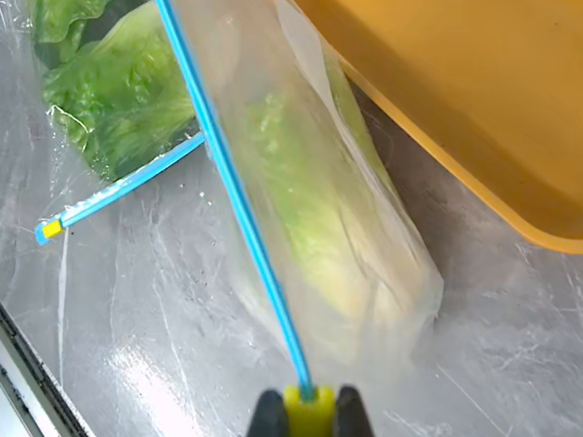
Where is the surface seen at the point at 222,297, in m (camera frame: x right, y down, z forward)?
(-0.054, 0.055, 0.448)

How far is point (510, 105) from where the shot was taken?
42.1 cm

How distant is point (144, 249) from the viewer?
47.6 centimetres

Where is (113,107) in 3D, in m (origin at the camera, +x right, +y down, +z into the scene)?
(-0.141, -0.085, 0.417)

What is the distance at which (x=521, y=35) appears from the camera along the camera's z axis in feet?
1.413

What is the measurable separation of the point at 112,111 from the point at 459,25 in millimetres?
300

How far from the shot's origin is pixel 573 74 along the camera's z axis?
1.354 feet

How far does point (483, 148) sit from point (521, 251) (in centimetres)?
7.7

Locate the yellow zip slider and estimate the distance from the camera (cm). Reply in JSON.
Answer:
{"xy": [310, 416], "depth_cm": 9.3}

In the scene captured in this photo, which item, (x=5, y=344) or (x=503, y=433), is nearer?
(x=503, y=433)

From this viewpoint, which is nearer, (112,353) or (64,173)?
(112,353)

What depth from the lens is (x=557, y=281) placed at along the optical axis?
1.280 ft

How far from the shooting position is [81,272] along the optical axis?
1.592 feet

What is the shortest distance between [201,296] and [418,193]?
0.626 ft

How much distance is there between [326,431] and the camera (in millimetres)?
91

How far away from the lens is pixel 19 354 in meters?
0.479

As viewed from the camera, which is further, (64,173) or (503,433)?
(64,173)

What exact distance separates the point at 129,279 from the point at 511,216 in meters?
0.309
